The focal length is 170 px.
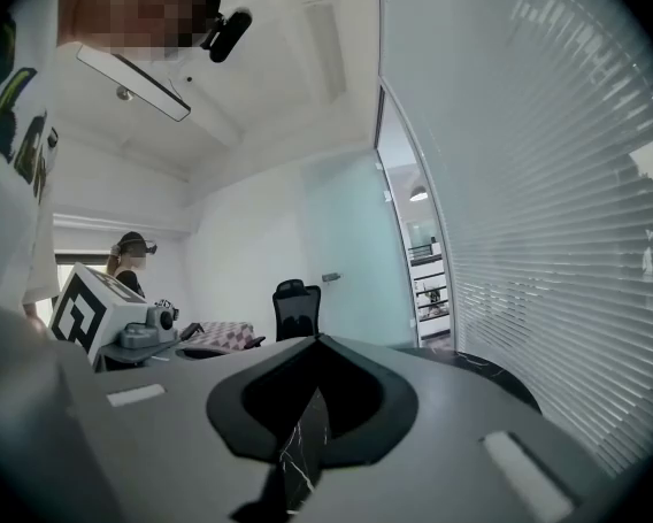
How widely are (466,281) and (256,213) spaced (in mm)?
2221

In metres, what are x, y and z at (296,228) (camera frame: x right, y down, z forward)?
(-0.361, -0.394, 1.995)

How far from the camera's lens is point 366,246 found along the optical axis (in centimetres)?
186.2

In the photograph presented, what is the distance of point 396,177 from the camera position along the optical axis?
2.08m

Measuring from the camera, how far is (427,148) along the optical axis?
0.75 m

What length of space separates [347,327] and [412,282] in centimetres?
86.8

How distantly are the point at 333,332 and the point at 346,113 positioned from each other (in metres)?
2.86

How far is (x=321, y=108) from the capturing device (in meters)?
1.97

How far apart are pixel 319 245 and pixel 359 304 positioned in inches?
31.31

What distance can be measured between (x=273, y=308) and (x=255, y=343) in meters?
0.69

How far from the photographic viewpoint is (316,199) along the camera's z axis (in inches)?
76.63

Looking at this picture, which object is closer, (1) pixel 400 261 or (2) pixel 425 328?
(1) pixel 400 261

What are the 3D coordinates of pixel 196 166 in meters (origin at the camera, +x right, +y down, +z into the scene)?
(-2.347, -1.693, 2.378)

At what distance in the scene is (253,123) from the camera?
2.13 metres

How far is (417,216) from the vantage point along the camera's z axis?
2124 millimetres

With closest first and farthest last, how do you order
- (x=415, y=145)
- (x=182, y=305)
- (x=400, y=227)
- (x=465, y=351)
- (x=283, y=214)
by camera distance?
(x=465, y=351) → (x=415, y=145) → (x=400, y=227) → (x=283, y=214) → (x=182, y=305)

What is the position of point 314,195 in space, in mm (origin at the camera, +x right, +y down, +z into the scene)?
(-141, -777, 1953)

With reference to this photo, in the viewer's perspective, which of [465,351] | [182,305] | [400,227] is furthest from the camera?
[182,305]

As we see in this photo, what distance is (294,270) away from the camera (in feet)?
6.56

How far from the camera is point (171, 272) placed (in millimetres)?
2193

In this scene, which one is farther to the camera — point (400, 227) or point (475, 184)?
point (400, 227)

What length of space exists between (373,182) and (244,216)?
1.70 metres

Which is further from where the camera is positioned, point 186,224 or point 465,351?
point 186,224
